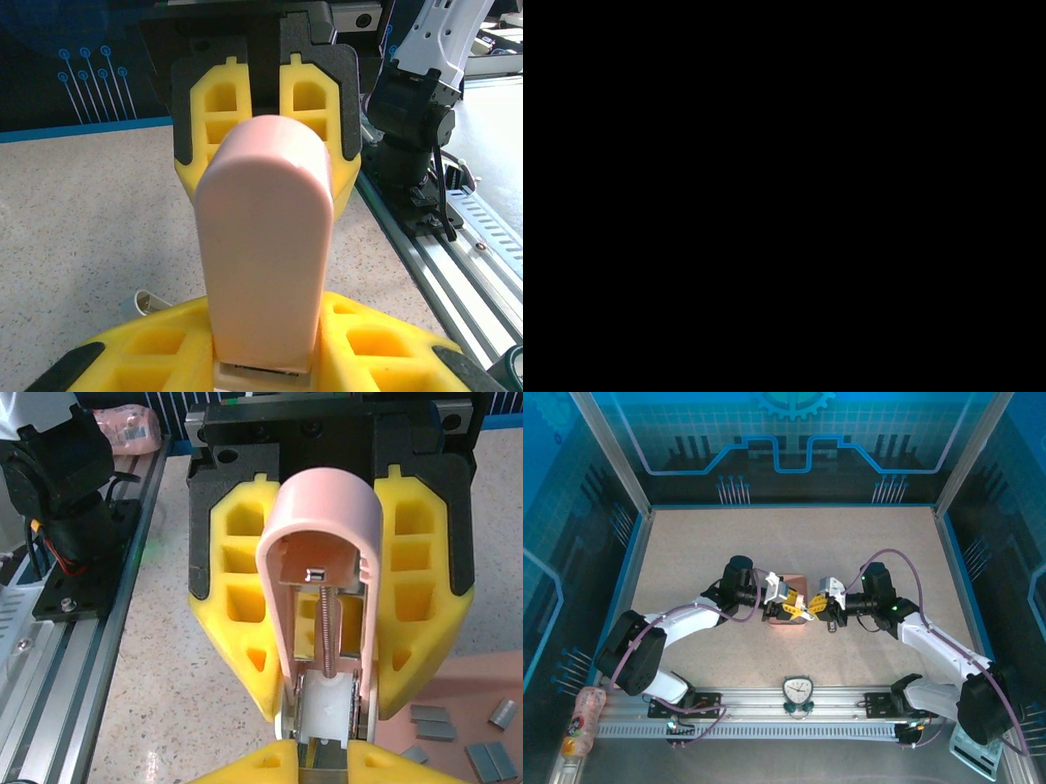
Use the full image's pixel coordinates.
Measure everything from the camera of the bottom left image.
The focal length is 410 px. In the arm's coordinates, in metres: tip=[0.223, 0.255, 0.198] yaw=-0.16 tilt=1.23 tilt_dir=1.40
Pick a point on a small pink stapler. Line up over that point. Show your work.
Small pink stapler: at (327, 516)
Going straight down, the gripper lands at: (323, 769)
Offset right in the image ≈ 0.000 m
Offset up in the image ≈ 0.017 m
Image right, in the arm's axes = (cos(yaw), sin(yaw)) = (cos(-0.16), sin(-0.16)) = (0.987, -0.159)
Image up, in the arm's axes = (-sin(yaw), cos(yaw)) = (0.159, 0.987)
Move = offset right × image right + offset up × image up = 0.000 × (0.987, -0.159) + 0.017 × (0.159, 0.987) = (0.003, 0.017) m
Goal = tip + move = (0.223, 0.255) + (0.003, 0.017) = (0.226, 0.272) m
Distance to move = √(0.003² + 0.017²) = 0.017 m
Lined up already (within 0.02 m)? 0.017 < 0.02, so yes
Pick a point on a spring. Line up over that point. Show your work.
Spring: at (329, 631)
Going straight down, the gripper lands at: (323, 769)
Offset right in the image ≈ 0.001 m
Offset up in the image ≈ 0.023 m
Image right, in the arm's axes = (cos(yaw), sin(yaw)) = (cos(-0.16), sin(-0.16)) = (0.987, -0.159)
Image up, in the arm's axes = (-sin(yaw), cos(yaw)) = (0.159, 0.987)
Move = offset right × image right + offset up × image up = 0.001 × (0.987, -0.159) + 0.023 × (0.159, 0.987) = (0.005, 0.023) m
Goal = tip + move = (0.223, 0.255) + (0.005, 0.023) = (0.228, 0.278) m
Distance to move = √(0.005² + 0.023²) = 0.024 m
Lined up already (within 0.02 m)? 0.024 ≥ 0.02, so no
